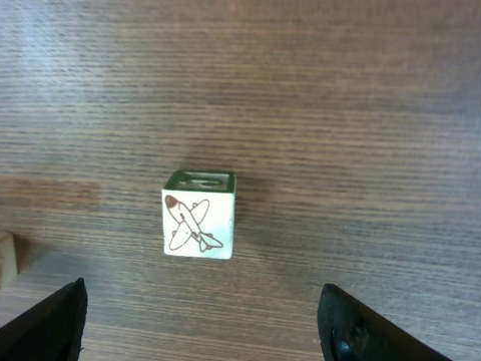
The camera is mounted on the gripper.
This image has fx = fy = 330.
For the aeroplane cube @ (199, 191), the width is 2.9 centimeters.
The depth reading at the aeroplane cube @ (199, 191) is 13.2 centimeters.
